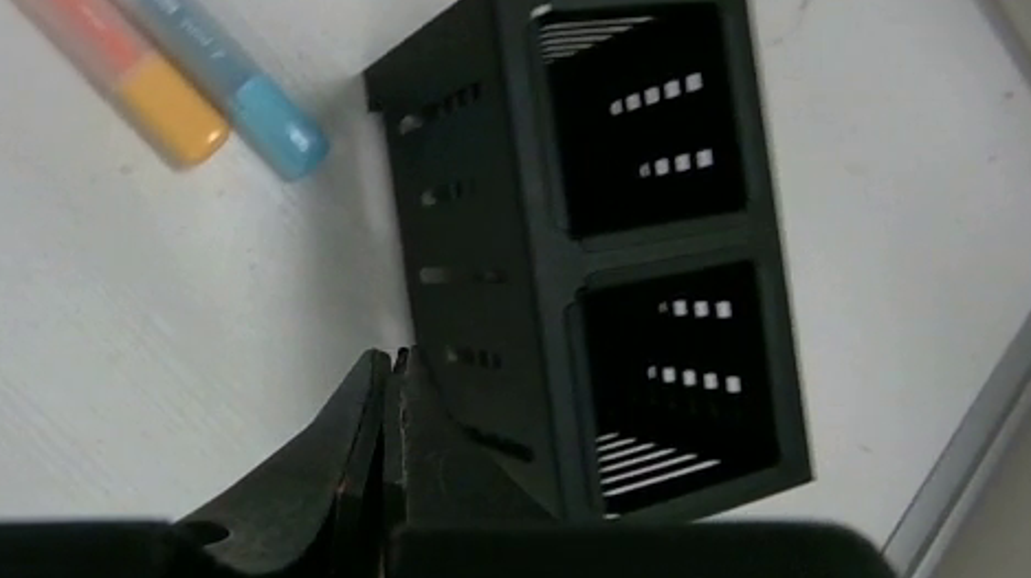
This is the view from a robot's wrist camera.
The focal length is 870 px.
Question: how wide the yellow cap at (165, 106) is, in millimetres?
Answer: 26

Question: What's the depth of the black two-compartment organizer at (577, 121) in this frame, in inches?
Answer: 16

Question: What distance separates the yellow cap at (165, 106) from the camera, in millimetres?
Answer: 343

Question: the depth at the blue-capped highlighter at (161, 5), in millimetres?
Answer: 348

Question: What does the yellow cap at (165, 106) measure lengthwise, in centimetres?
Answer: 4

